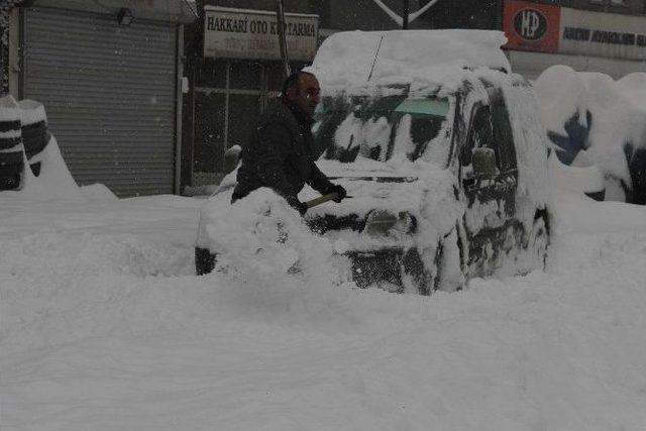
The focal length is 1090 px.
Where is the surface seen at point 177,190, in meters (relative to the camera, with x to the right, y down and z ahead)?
(-2.76, -0.48, 20.64)

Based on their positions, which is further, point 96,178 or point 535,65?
point 535,65

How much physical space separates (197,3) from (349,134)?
14830 millimetres

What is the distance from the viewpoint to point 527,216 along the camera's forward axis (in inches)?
363

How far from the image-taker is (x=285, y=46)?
2112 cm

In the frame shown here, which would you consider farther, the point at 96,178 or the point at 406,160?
the point at 96,178

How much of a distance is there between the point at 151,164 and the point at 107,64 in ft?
6.83

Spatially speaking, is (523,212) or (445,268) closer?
(445,268)

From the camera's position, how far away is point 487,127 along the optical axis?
8.54 metres

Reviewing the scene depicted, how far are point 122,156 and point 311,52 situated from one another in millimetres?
6057

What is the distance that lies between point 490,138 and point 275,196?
8.95 feet

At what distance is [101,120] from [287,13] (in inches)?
238

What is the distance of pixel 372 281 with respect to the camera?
6.89 meters

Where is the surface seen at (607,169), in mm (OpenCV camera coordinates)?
(4106, -671, 15742)

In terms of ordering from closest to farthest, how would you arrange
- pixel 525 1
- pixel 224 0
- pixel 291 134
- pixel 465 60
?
1. pixel 291 134
2. pixel 465 60
3. pixel 224 0
4. pixel 525 1

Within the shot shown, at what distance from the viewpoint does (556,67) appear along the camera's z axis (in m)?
17.2

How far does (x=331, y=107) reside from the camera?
27.6 ft

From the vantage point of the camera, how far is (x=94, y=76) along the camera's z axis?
62.4ft

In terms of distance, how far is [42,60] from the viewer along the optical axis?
59.7 ft

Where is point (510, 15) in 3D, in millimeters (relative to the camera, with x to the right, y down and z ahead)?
(4807, -5131, 27969)

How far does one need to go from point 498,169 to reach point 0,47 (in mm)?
11282

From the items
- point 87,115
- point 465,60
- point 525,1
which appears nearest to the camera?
point 465,60

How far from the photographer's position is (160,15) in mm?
19531
